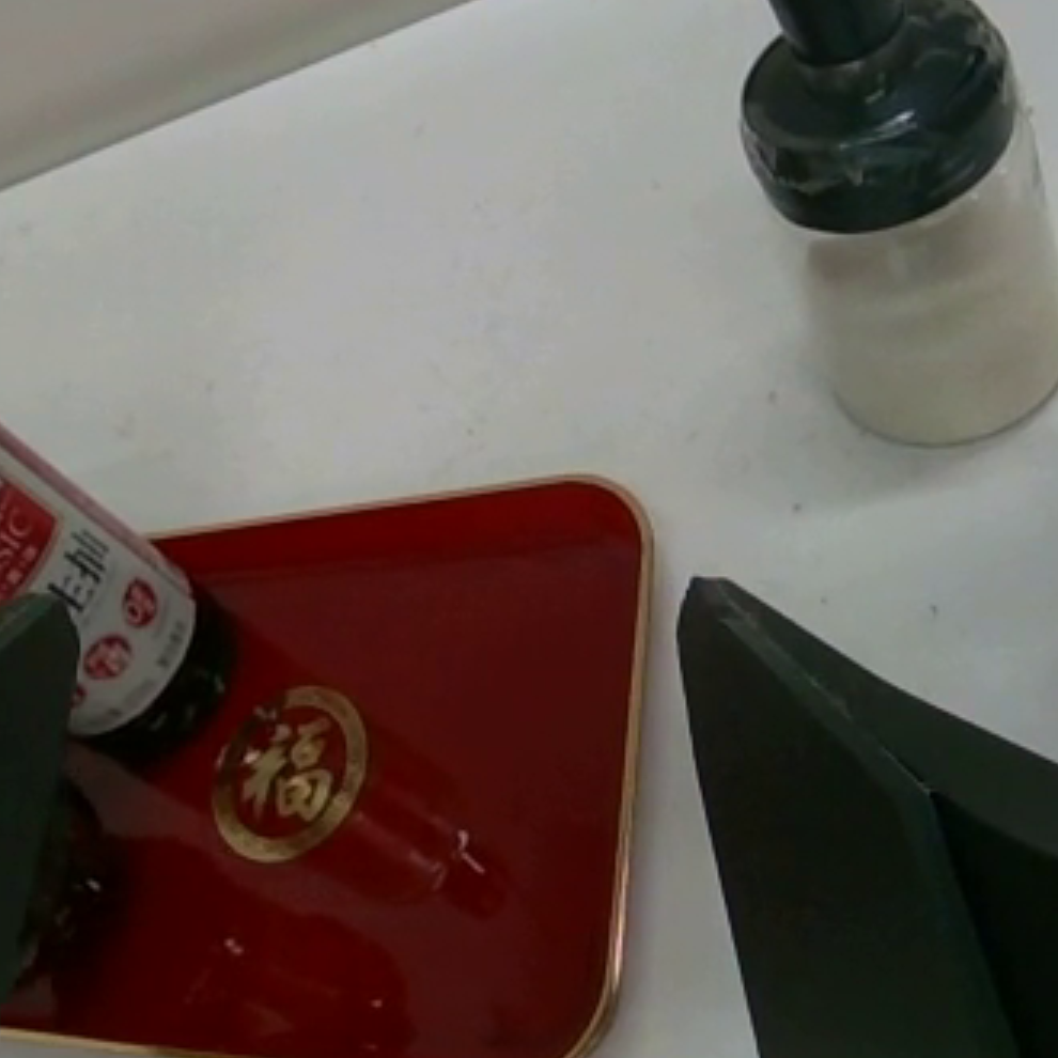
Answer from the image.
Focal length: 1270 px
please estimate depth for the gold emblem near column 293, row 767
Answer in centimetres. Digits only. 38.3
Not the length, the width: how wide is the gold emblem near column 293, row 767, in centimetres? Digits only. 5.5
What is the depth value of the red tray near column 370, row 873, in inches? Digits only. 13.8
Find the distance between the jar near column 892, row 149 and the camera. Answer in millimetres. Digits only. 267
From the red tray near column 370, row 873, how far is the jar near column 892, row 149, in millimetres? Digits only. 230
